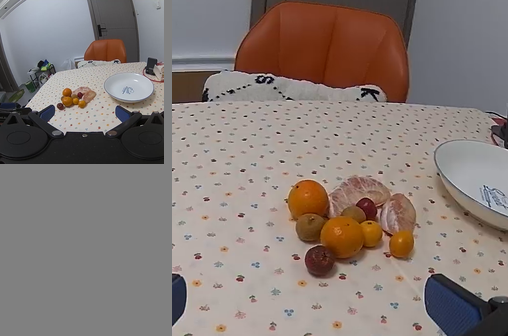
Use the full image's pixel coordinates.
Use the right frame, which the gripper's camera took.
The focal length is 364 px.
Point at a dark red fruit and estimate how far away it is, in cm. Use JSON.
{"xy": [319, 261], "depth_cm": 30.7}
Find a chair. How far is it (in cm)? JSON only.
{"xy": [323, 53], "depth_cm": 98.5}
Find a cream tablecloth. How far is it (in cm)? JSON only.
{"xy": [223, 178], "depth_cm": 42.8}
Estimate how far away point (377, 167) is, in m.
0.488
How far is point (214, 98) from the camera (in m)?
0.897
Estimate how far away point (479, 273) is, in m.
0.334
